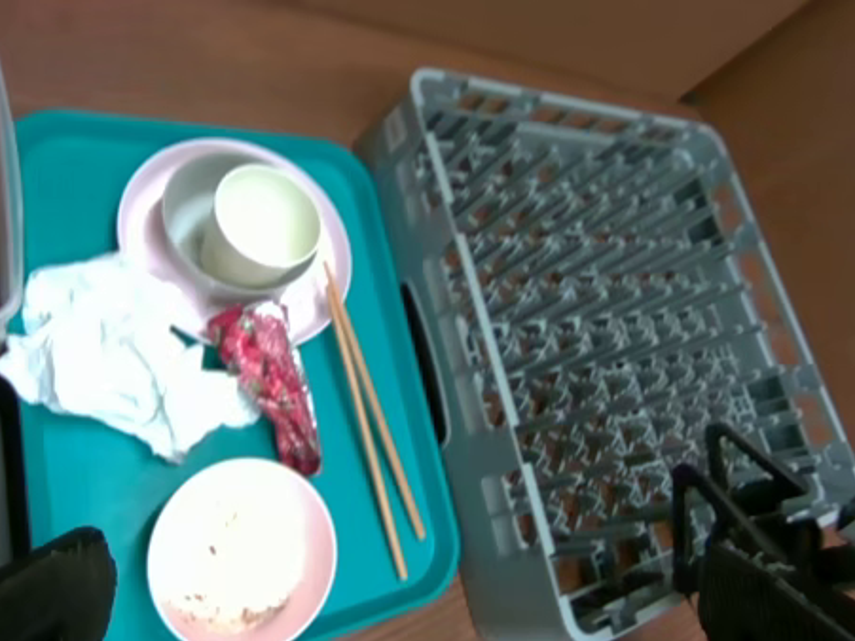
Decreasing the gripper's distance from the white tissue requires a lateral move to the left.
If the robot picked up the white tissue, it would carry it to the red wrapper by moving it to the right in the frame.
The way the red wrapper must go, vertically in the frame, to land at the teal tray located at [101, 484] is down.
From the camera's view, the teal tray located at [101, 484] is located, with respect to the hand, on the left.
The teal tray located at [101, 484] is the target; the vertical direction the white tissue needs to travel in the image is down.
